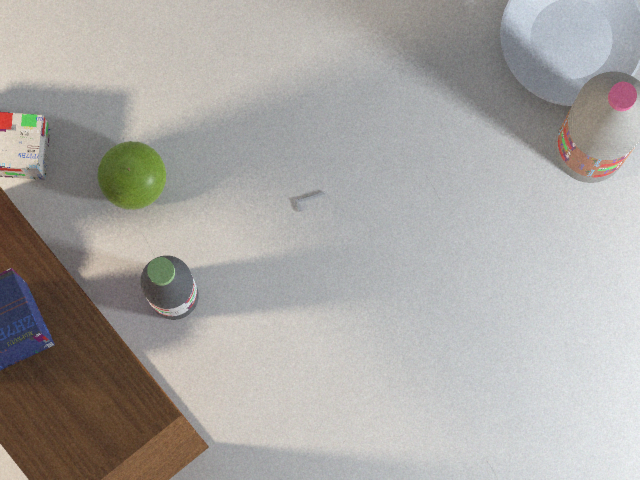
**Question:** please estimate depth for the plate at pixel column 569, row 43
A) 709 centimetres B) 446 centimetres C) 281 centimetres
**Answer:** C) 281 centimetres

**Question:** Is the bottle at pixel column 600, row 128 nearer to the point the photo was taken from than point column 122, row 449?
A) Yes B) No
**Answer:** B) No

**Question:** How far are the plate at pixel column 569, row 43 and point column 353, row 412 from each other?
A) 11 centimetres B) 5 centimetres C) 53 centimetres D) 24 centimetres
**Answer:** C) 53 centimetres

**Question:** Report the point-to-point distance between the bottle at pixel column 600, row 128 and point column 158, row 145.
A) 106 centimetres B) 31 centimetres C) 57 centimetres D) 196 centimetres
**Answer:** C) 57 centimetres

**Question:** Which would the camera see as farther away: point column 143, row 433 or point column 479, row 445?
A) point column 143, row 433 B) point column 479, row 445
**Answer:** B) point column 479, row 445

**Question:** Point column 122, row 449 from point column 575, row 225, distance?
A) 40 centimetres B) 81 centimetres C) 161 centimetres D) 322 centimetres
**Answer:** B) 81 centimetres

